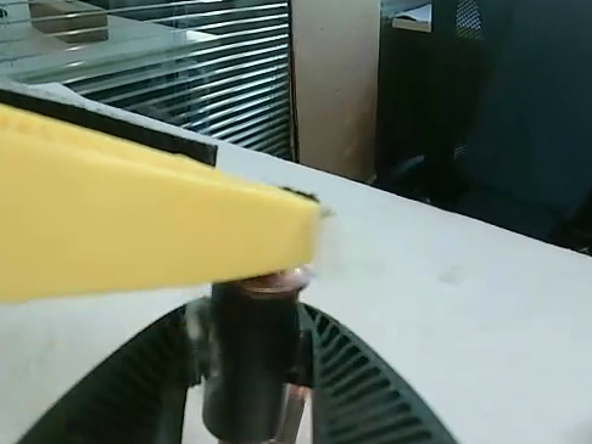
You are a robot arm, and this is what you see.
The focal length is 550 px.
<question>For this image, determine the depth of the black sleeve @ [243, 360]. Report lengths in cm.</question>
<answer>11.6 centimeters</answer>
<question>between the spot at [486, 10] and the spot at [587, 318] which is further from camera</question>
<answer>The spot at [486, 10]</answer>
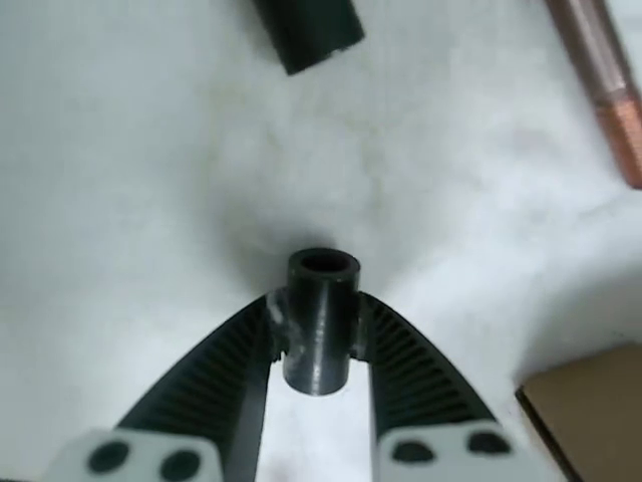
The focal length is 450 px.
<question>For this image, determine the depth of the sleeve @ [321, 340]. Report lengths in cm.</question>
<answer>11.8 centimeters</answer>
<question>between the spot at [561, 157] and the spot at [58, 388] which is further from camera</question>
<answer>The spot at [58, 388]</answer>
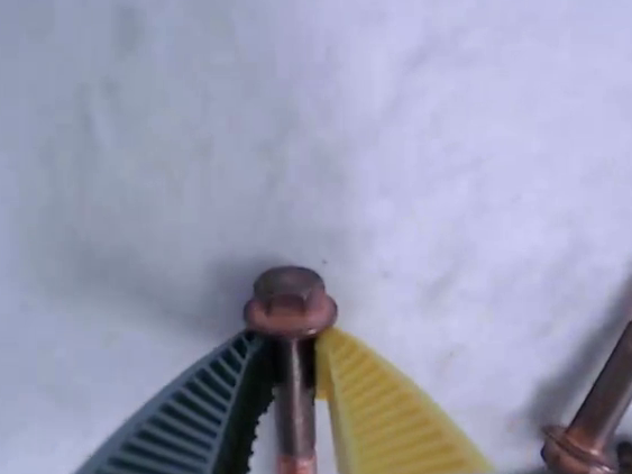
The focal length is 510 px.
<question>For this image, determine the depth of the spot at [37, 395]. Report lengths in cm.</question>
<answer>12.5 centimeters</answer>
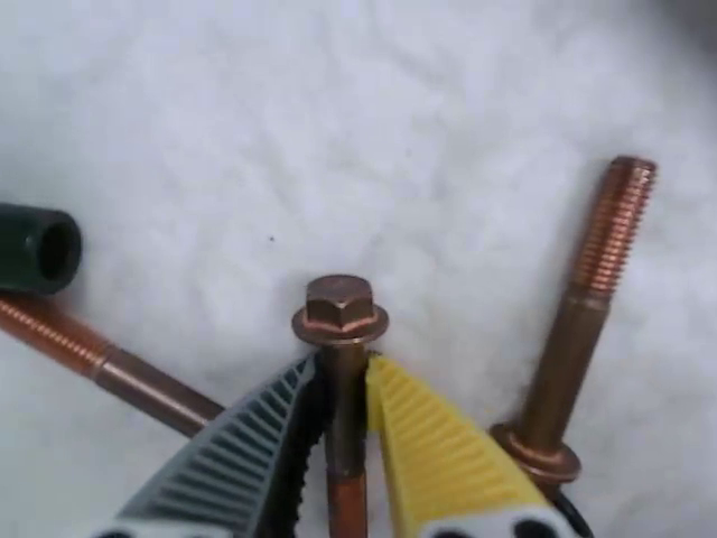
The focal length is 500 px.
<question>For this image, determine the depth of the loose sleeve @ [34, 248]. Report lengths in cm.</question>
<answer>11.6 centimeters</answer>
